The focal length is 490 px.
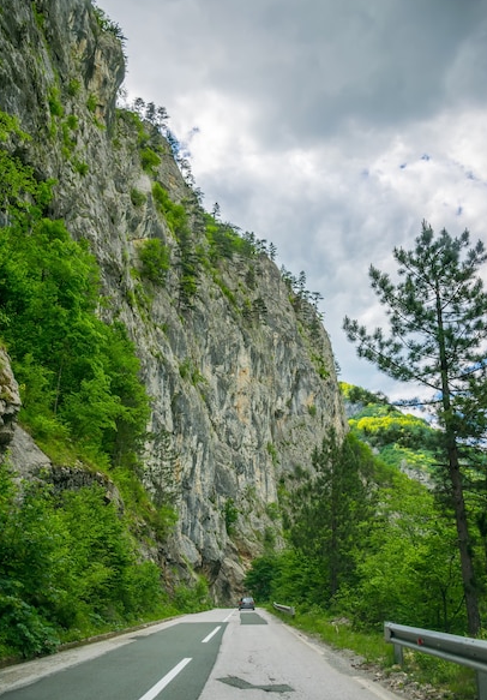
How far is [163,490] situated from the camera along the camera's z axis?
131 feet

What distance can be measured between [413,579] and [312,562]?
13196mm

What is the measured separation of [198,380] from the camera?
6095cm

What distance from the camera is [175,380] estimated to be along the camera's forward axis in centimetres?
4826

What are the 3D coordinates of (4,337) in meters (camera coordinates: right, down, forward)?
(-8.45, -0.42, 17.18)

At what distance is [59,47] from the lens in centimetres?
3439

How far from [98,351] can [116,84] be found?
38.2m

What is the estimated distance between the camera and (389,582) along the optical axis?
14.5 meters

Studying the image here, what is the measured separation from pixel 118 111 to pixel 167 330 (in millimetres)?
31318

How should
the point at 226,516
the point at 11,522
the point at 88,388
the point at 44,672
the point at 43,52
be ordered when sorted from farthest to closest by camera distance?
the point at 226,516
the point at 43,52
the point at 88,388
the point at 11,522
the point at 44,672

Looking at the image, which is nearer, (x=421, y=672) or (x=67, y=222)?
(x=421, y=672)

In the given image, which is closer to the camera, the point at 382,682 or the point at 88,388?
the point at 382,682

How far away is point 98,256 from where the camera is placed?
3393 centimetres

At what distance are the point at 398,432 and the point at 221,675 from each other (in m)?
8.08

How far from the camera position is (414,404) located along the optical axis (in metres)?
13.7

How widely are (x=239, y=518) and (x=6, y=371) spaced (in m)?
58.0

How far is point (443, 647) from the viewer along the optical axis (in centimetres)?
601

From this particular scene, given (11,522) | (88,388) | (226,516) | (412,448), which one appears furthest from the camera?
(226,516)

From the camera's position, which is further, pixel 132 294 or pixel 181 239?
pixel 181 239

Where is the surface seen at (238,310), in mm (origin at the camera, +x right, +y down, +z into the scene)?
(-878, -6475, 79420)

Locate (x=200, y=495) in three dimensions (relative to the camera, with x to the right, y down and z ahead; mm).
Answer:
(-4655, 15879, 53208)

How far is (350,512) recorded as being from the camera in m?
24.1

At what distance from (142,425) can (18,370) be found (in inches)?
493
